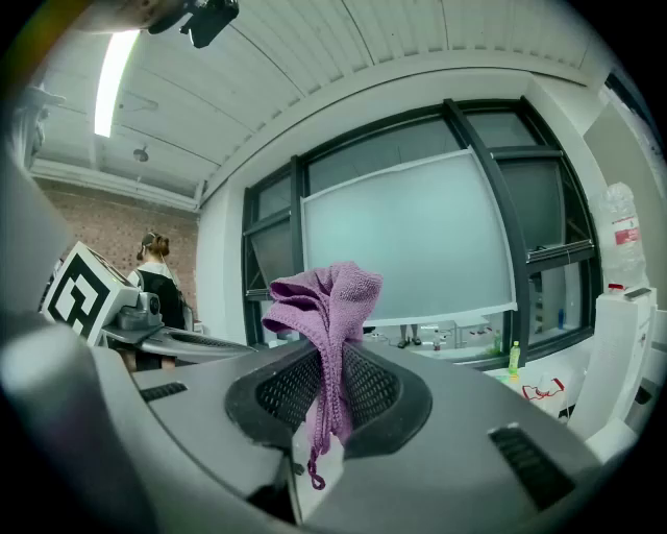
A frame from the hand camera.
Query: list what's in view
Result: A purple cloth in a gripper, a big dark-framed window, a person, a black-and-white marker cube, a ceiling light, a plastic bottle and a brick wall.
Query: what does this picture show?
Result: A fisheye wrist view of a gripper holding a purple cloth in a room with a large window.
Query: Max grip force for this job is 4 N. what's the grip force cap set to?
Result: 4 N
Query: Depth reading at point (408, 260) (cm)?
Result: about 107.6 centimetres
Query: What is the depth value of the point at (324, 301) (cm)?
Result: about 10.6 centimetres
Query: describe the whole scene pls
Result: A grey gripper with black textured fingers is pinching a purple cloth in the middle of the view. Behind it is a large dark-framed window with a pale panel across much of it, under a white ceiling. A person with their hair up is off to the left near a brick wall, next to a cube with a black-and-white marker.
